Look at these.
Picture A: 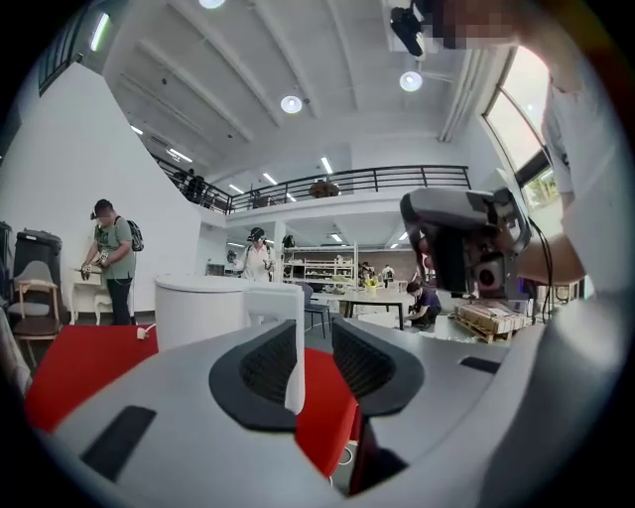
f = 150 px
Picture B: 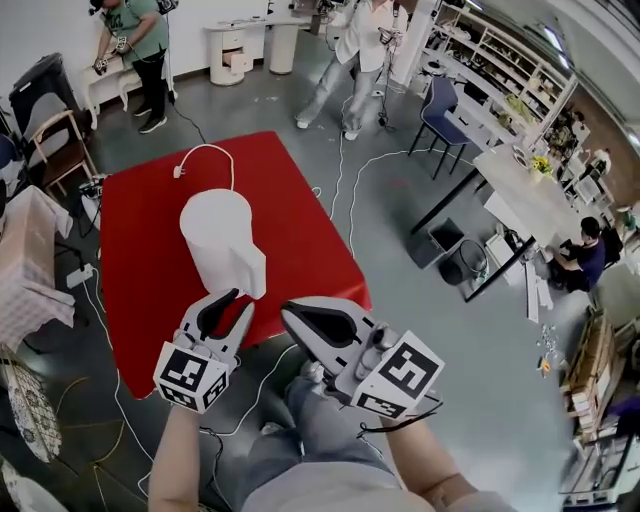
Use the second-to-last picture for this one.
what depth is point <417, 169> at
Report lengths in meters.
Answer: 3.16
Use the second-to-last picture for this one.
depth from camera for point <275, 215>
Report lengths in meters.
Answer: 3.95
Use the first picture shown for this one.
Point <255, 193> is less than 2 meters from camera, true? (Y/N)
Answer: N
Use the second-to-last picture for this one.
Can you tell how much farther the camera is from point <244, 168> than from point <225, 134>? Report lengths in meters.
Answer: 0.98
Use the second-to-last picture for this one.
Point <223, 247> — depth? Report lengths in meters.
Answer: 4.98
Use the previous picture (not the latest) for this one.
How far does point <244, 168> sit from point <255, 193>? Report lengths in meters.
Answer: 1.09
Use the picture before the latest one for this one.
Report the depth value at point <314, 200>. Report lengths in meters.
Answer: 3.63
